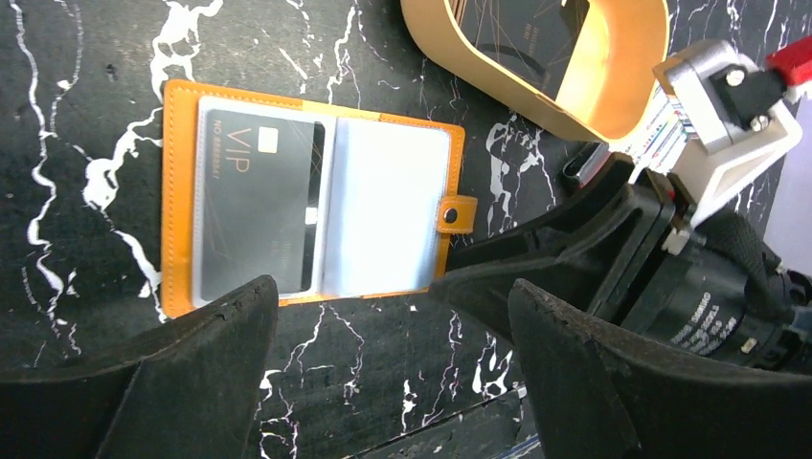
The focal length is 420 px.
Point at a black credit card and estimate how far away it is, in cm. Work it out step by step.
Pixel: (260, 152)
Endpoints: (198, 204), (316, 213)
Apparent size = sqrt((316 - 198)^2 + (213 - 204)^2) = 118 px
Real size: about 5.5 cm
Depth = focal length * real size / apparent size = 420 * 5.5 / 118 = 19.6 cm
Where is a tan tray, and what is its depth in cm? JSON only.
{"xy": [596, 110], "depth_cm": 30.1}
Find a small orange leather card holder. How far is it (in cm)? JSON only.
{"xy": [381, 174], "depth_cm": 21.7}
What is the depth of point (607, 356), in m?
0.080
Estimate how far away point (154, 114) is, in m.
0.170
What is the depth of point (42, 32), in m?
0.146
